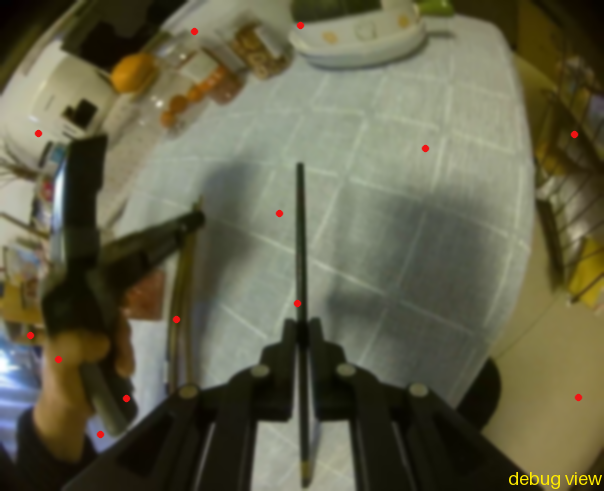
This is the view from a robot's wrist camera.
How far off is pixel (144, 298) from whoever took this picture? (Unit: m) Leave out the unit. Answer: 0.233
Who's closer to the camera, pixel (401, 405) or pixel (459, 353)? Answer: pixel (401, 405)
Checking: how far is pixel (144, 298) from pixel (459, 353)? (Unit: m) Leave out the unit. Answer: 0.318
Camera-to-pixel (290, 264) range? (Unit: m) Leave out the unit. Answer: 0.183
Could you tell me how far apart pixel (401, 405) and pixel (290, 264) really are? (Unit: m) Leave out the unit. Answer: 0.136
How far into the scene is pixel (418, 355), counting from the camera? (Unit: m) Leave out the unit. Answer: 0.130
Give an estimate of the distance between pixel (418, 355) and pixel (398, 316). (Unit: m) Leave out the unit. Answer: 0.030
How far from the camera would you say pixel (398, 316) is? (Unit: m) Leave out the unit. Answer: 0.141
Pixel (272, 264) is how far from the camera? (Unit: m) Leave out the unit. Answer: 0.191
